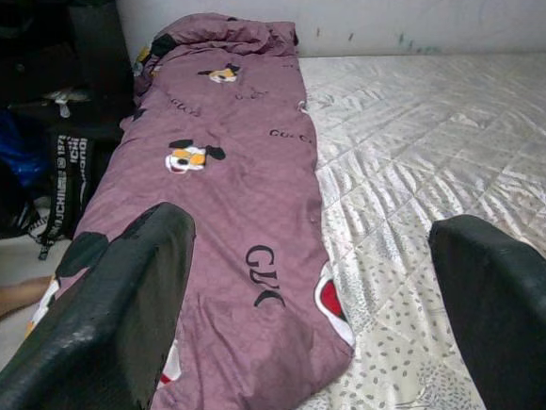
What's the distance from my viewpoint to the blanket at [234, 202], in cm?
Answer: 67.8 cm.
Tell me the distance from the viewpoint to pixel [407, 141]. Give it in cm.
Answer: 88.9 cm.
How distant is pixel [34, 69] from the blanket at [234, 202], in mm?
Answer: 765 mm.
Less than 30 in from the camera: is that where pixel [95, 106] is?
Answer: No.
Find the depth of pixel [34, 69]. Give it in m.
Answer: 1.044 m.
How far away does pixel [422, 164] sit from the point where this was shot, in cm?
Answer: 81.0 cm.
